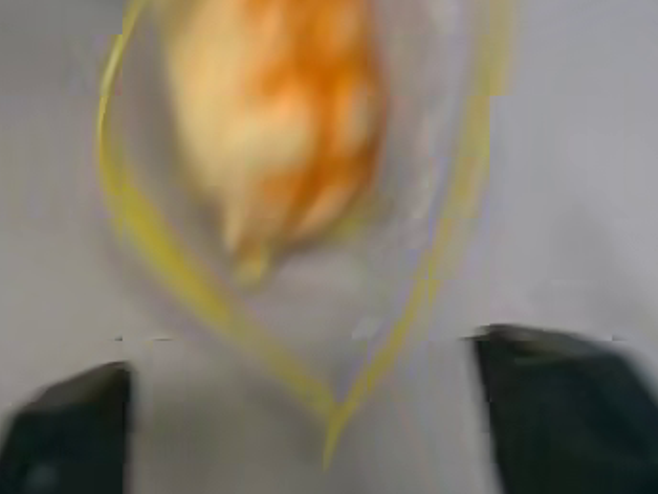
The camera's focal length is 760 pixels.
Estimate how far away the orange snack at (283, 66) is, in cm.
19.5
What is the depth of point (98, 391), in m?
0.090
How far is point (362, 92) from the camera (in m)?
0.188
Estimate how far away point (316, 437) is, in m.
0.176
